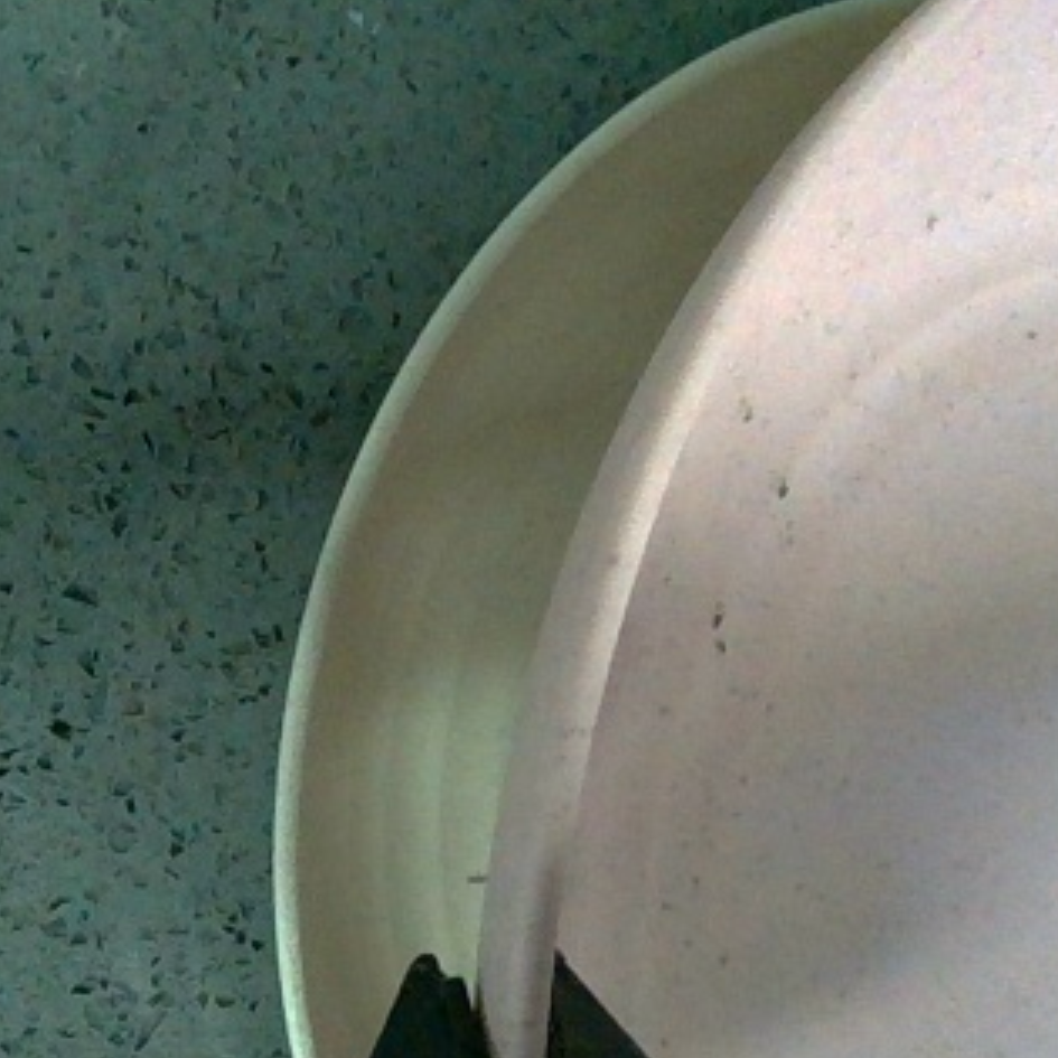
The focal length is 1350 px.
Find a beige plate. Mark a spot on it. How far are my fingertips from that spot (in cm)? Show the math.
Where the fingertips would meet: at (466, 1004), depth ≈ 10.2 cm
Beige plate: at (404, 666), depth ≈ 16.4 cm
Ahead = object depth − fingertip depth = 16.4 − 10.2 = 6.2 cm
Right of the fingertips ≈ -0.2 cm
Down from the fingertips ≈ -2.8 cm
Total distance = √(ahead² + right² + down²) = √(6.2² + (-0.2)² + (-2.8)²) = 6.8 cm
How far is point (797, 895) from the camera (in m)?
0.131
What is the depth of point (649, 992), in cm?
12.4
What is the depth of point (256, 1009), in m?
0.174
